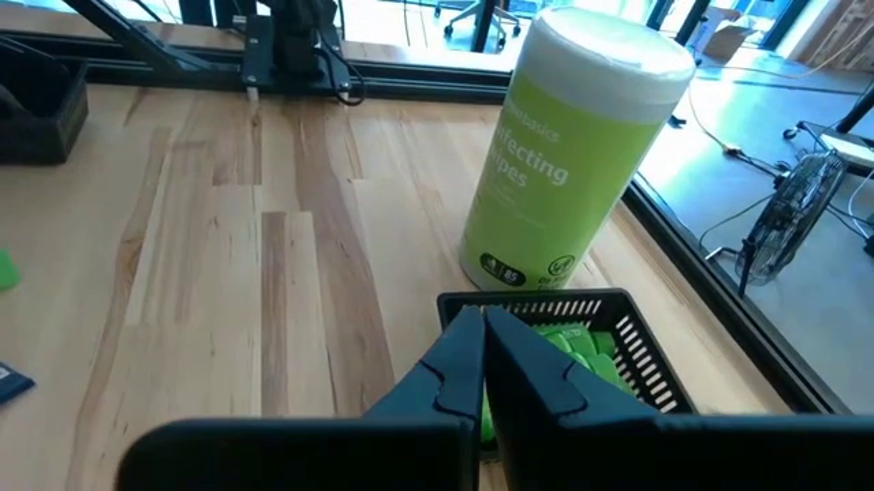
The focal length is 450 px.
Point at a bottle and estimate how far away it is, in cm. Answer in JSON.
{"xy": [602, 75], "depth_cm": 24.4}
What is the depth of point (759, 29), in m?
4.220
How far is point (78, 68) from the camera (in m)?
0.411
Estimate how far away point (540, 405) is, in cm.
6.3
